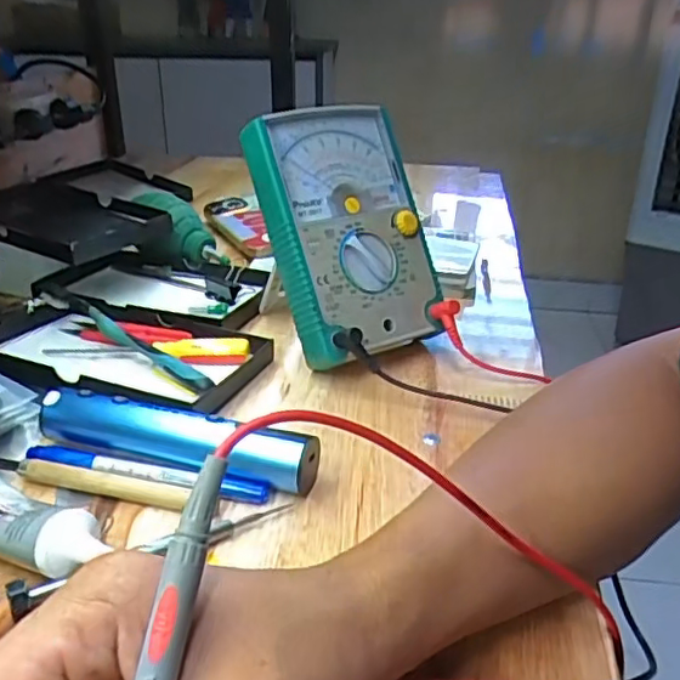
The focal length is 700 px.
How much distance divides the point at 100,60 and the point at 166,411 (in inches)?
38.34

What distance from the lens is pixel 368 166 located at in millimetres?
478

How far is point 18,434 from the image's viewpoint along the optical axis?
38.8 centimetres

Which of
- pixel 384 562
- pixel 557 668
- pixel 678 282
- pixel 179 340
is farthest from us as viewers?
pixel 678 282

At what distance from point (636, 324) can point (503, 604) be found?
1793 mm

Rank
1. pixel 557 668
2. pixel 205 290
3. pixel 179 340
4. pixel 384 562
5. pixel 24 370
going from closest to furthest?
pixel 384 562 < pixel 557 668 < pixel 24 370 < pixel 179 340 < pixel 205 290

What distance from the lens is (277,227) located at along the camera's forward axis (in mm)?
448

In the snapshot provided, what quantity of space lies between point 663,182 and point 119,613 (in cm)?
193.6

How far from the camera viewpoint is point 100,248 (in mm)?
548

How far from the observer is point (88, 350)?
0.47 m

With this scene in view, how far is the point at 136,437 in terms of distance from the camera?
36.8cm

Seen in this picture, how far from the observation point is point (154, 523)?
1.110 ft

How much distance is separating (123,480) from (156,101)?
1.66 m

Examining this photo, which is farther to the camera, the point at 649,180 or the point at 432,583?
the point at 649,180

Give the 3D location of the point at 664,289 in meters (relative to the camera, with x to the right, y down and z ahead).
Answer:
(0.832, -0.129, 1.781)

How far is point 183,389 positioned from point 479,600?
24.6cm

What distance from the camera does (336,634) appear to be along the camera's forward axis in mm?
198

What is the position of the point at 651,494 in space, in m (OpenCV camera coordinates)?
(0.140, 0.069, 0.312)

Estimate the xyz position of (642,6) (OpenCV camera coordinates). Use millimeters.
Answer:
(746, -821, 1713)

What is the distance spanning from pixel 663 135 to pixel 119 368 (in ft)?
5.97

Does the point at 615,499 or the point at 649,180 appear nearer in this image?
the point at 615,499

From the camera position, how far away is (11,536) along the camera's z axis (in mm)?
291

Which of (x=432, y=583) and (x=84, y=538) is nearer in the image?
(x=432, y=583)
